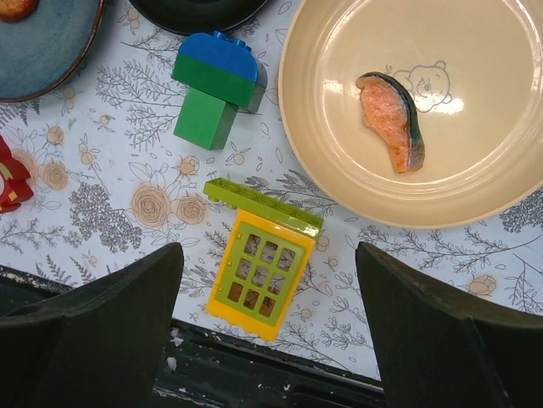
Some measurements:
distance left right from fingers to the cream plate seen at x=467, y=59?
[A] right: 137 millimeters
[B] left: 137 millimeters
[A] right: 137 millimeters

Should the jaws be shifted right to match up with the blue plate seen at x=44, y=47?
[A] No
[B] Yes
[A] No

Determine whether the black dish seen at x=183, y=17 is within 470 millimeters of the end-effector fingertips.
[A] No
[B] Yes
[B] Yes

